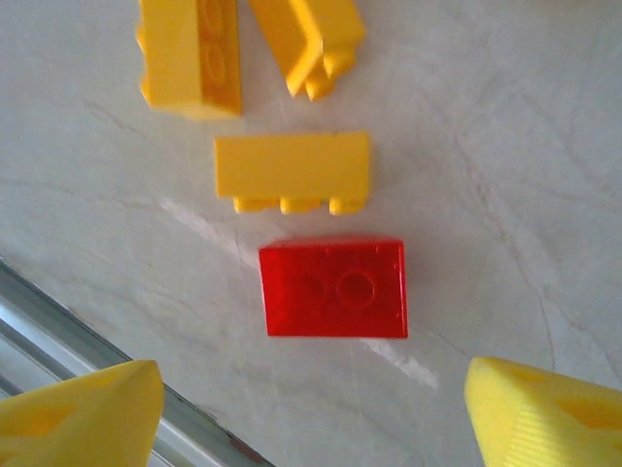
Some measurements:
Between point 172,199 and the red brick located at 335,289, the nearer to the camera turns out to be the red brick located at 335,289.
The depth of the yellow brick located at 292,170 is 11.5 cm.
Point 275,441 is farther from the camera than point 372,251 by 4.5 cm.
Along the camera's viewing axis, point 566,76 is 12.0 cm out.
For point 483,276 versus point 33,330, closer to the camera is point 483,276.
